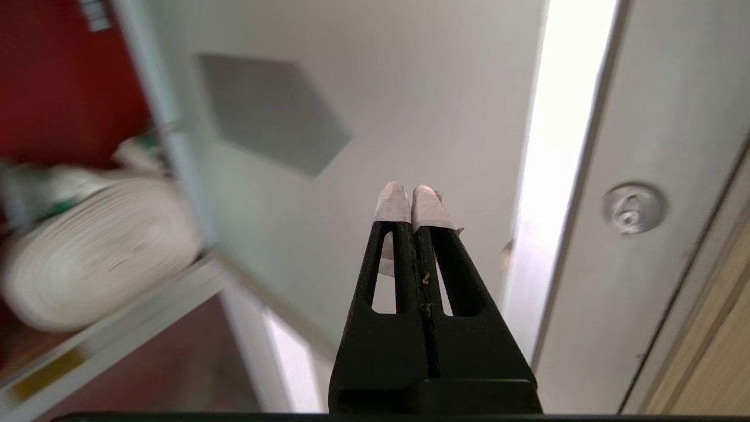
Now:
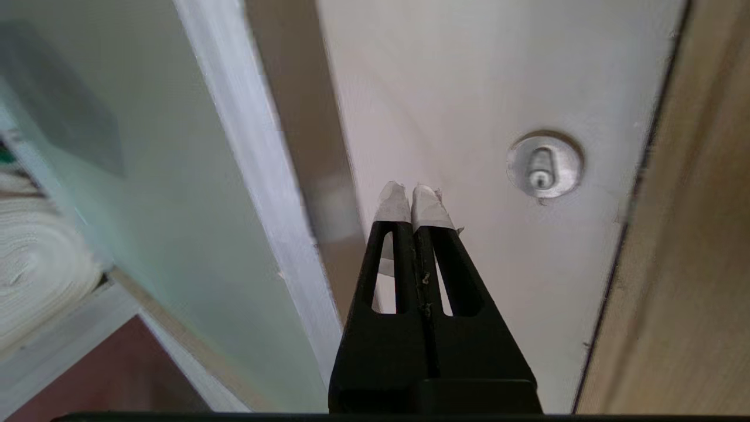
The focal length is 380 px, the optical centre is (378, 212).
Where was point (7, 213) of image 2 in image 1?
[144, 190]
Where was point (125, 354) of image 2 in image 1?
[202, 326]
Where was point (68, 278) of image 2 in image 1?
[173, 251]
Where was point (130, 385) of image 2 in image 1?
[201, 355]
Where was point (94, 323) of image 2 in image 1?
[186, 294]
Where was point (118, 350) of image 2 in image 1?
[198, 322]
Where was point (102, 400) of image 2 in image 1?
[179, 364]
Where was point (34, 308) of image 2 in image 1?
[145, 273]
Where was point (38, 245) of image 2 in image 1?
[159, 220]
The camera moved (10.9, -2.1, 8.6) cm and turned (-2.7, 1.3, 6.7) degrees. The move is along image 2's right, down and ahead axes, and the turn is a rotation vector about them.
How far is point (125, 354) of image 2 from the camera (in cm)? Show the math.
Match in image 1: (202, 326)
Lens distortion: small
Corrected for the turn = (202, 326) rotated by (2.7, -1.3, -6.7) degrees = (208, 328)
Parallax in x = 208 - 125 = 83 px
Pixels from centre = 208 - 378 = -170 px
Depth = (focal length * move right - pixels from centre * move ahead) / parallax = (380 * 10.9 - (-170) * 8.6) / 83 = (4142 - (-1462)) / 83 = 5604 / 83 = 67.5 cm
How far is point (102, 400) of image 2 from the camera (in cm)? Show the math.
Match in image 1: (179, 364)
Lens distortion: small
Corrected for the turn = (179, 364) rotated by (2.7, -1.3, -6.7) degrees = (190, 368)
Parallax in x = 190 - 102 = 88 px
Pixels from centre = 190 - 378 = -188 px
Depth = (focal length * move right - pixels from centre * move ahead) / parallax = (380 * 10.9 - (-188) * 8.6) / 88 = (4142 - (-1616.8)) / 88 = 5758.8 / 88 = 65.4 cm
